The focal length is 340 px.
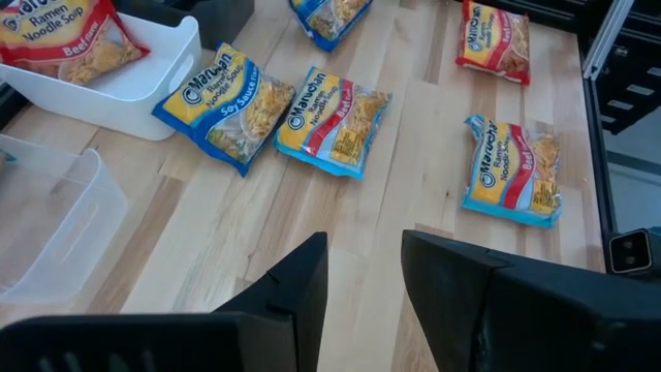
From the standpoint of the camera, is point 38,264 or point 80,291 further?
point 80,291

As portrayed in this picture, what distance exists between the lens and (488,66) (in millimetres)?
511

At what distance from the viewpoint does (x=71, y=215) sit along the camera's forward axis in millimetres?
270

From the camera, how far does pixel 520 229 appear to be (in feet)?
1.328

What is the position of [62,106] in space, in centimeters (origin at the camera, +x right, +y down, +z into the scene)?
(-30.7, -9.4, 37.5)

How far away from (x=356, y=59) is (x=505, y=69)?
9.10 inches

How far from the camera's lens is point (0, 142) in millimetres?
339

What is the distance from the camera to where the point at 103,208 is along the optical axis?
0.314 m

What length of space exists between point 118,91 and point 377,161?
0.340 m

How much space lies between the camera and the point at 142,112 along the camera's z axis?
0.341 meters

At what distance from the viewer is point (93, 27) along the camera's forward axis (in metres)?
0.386

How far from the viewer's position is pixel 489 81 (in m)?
0.523

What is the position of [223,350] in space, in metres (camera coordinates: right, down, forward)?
(-0.012, 0.017, 0.036)

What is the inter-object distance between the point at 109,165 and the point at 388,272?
334 millimetres

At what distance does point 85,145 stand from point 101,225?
12.4cm

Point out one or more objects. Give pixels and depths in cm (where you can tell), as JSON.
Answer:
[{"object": "red beef-flavor packet", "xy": [67, 37], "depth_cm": 37.0}, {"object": "white plastic bin", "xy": [114, 88]}]

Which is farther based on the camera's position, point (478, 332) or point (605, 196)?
point (605, 196)

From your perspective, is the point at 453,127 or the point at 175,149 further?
the point at 453,127
